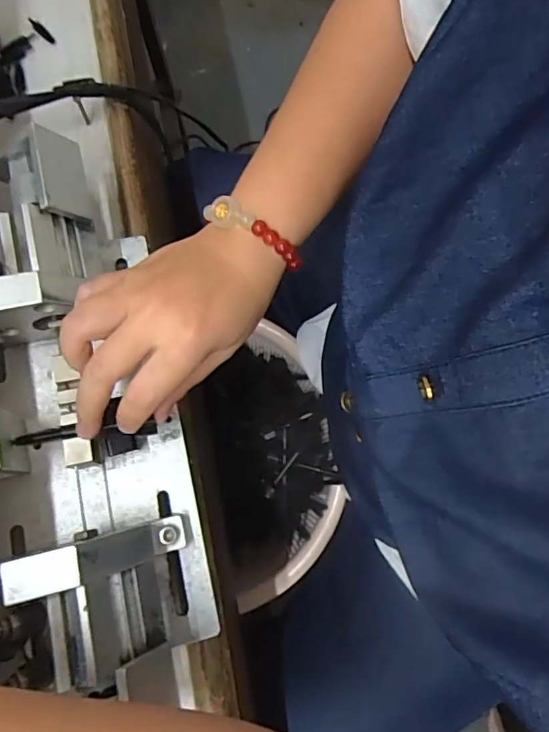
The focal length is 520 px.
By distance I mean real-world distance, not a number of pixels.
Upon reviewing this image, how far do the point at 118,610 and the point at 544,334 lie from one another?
251 mm

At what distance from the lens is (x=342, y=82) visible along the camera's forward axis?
0.307 m

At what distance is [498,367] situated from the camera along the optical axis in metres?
0.212

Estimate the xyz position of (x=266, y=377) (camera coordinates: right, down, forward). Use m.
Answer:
(-0.009, 0.012, 0.609)

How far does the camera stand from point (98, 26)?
44.2cm

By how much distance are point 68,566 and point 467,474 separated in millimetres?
199

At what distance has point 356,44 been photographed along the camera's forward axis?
11.73 inches

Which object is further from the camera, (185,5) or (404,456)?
(185,5)

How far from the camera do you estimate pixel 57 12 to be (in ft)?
1.484

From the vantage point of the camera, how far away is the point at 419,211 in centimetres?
24.4

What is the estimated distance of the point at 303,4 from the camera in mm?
1290

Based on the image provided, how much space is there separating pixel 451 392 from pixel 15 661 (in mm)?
254

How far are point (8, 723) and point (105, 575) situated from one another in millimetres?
92

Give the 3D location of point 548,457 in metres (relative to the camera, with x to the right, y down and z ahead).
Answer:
(0.108, 0.035, 0.206)

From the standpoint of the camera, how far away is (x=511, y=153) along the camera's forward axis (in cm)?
19.8

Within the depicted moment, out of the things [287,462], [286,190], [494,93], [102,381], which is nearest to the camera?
[494,93]

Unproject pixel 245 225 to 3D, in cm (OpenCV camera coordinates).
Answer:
(-1.7, -8.6, 31.1)

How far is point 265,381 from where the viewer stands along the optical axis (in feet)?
1.987

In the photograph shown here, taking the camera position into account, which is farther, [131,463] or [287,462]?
[287,462]

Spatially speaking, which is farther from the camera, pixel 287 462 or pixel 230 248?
pixel 287 462

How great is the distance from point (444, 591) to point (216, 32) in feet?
4.621

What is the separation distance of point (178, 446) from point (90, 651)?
129 millimetres

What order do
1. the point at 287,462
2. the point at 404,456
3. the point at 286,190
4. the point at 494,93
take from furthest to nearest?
the point at 287,462
the point at 286,190
the point at 404,456
the point at 494,93
